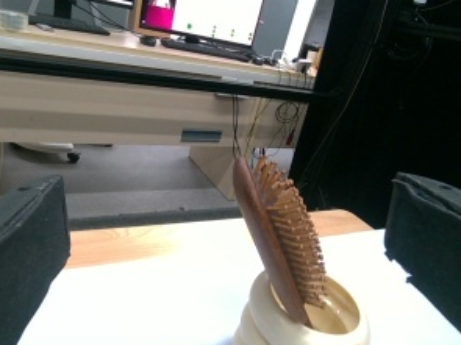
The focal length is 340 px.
Measured across, the wooden hairbrush comes to 4.1 cm.
Based on the photo, the length of the wooden hairbrush is estimated at 10.7 cm.
The segment joining the wooden hairbrush at (x=272, y=206) and the monitor at (x=208, y=10) has a length of 165.9 cm.
From the viewpoint of this photo, the wooden hairbrush is 22.1 cm away.
The camera is separated from the monitor at (x=208, y=10) by 167.1 cm.
